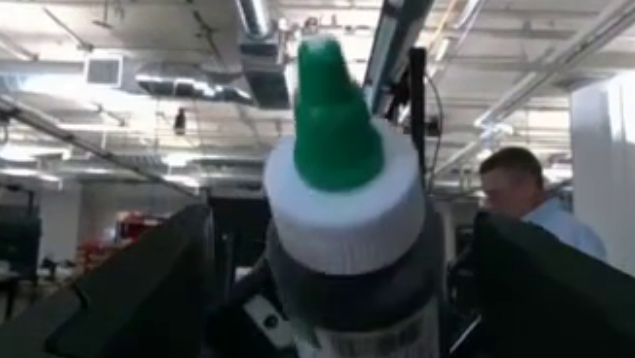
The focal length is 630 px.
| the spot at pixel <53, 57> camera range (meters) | 5.2 |
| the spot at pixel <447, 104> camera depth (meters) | 5.6 |
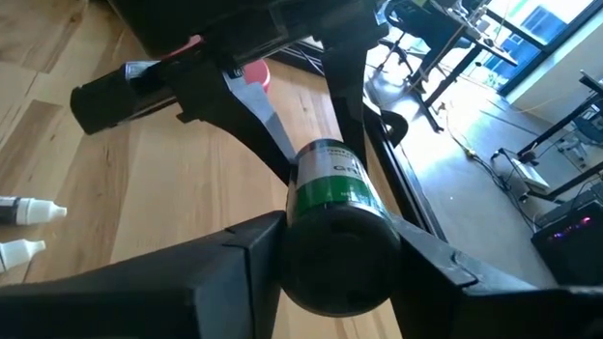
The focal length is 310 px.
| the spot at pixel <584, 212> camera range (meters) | 2.1 |
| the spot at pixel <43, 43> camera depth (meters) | 0.3 |
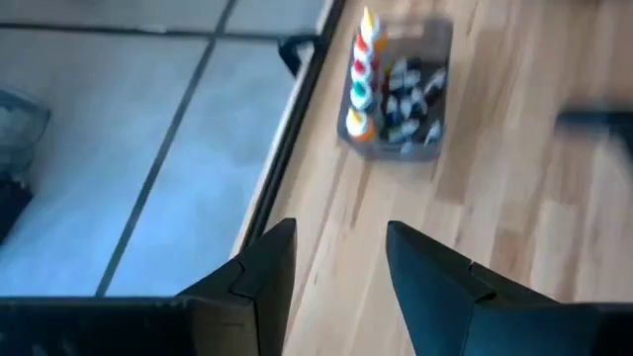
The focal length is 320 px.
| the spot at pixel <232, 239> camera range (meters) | 1.5 |
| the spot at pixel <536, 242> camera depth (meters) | 0.4 |
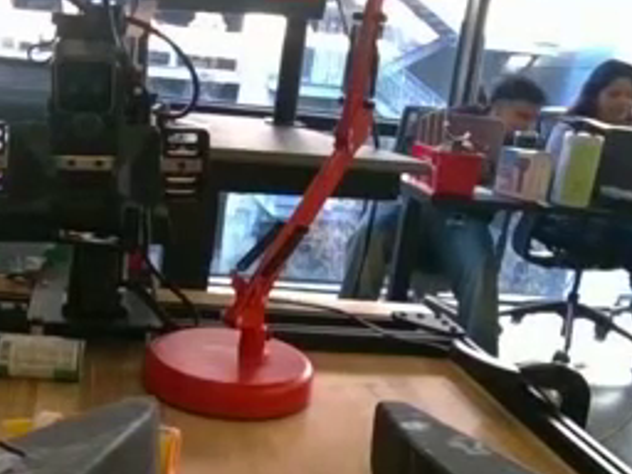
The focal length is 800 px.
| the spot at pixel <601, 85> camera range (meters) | 3.1 |
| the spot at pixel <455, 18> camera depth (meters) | 3.6 |
